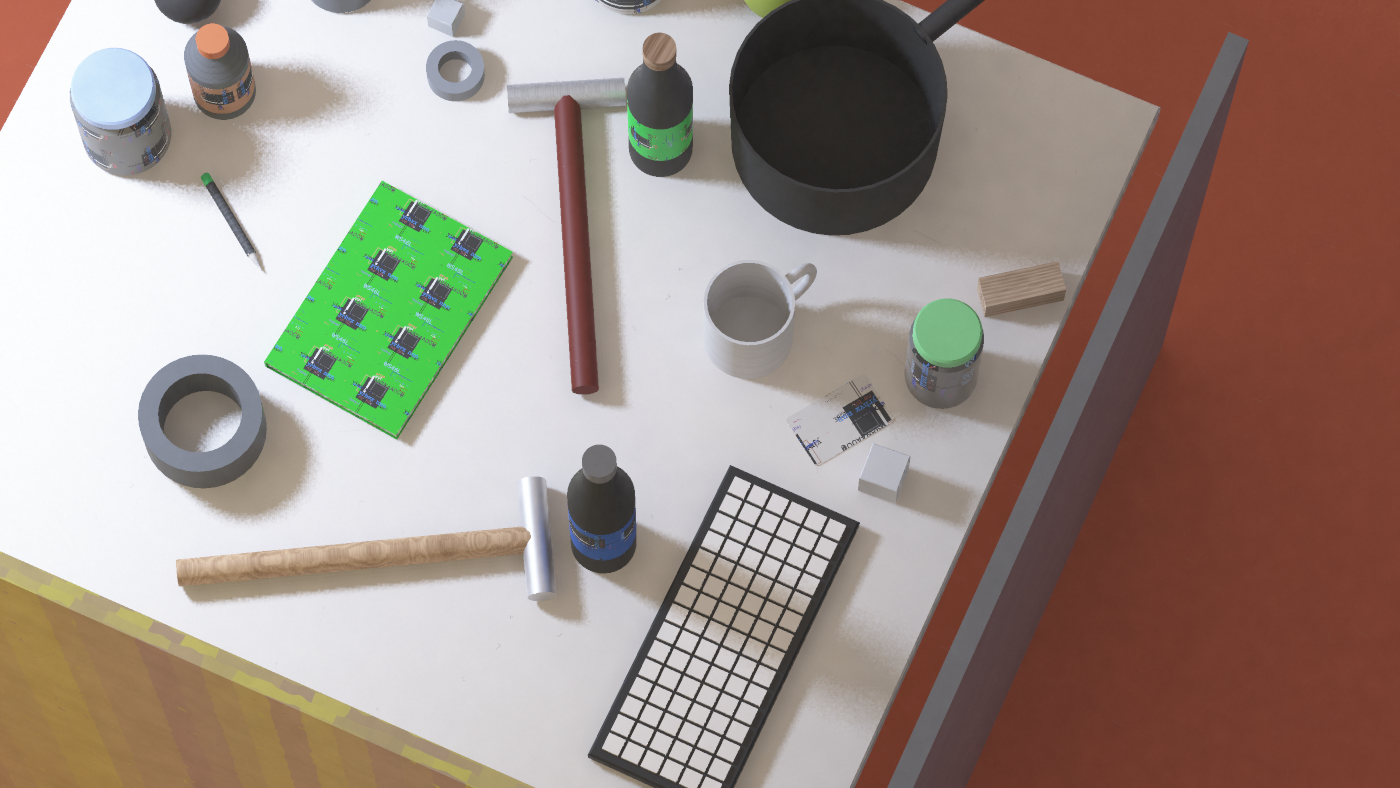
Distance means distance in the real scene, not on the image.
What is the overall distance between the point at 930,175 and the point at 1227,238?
2.396ft

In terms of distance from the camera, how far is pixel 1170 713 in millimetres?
4794

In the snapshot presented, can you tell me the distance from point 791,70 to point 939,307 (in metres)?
0.332

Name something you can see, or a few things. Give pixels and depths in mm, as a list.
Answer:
- jar [944, 353]: 4144 mm

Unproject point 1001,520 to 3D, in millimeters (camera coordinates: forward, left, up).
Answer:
(4863, -316, -133)

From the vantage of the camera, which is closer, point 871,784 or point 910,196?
point 910,196

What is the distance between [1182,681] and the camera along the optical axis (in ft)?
15.767

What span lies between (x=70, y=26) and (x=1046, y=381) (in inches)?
45.24

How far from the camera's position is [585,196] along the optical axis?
14.132 ft

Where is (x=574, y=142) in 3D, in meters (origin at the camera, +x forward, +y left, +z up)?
(4.318, 0.117, 0.234)

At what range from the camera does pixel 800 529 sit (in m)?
4.204

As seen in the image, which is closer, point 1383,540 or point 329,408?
point 329,408

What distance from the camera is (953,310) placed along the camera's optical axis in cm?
415.8

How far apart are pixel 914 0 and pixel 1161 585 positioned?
71.1 centimetres

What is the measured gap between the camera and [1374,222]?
4.976m

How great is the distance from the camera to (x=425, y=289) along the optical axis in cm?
428.0

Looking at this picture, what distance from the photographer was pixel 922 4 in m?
5.060
